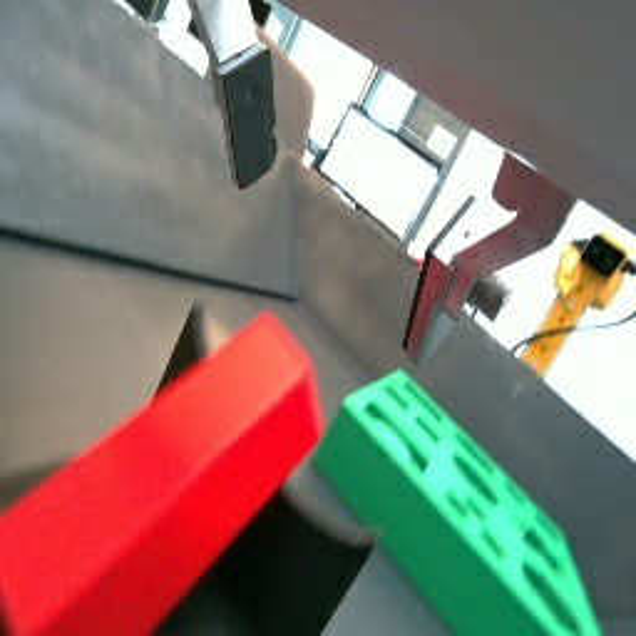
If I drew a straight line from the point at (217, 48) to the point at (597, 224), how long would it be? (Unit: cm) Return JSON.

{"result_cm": 255.0}

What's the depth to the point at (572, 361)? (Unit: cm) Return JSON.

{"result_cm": 242.7}

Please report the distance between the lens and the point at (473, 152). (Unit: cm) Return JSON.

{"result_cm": 282.7}

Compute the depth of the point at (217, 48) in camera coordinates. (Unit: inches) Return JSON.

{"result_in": 5.2}

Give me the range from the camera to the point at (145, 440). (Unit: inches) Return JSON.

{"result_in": 4.8}

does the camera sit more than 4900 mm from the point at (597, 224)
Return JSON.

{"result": false}

